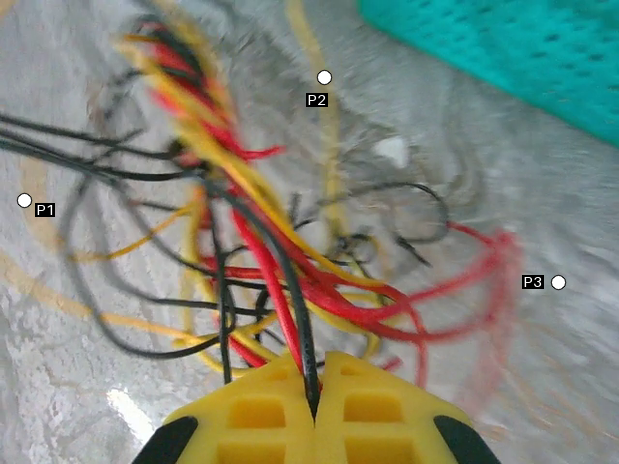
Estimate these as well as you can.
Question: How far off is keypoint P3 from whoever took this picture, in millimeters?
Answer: 184 mm from the camera.

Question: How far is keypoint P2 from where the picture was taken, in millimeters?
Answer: Somewhere near 247 mm.

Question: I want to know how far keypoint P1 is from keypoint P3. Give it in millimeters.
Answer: Roughly 319 mm in a straight line.

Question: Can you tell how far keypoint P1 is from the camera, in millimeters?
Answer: Keypoint P1 sits about 244 mm away.

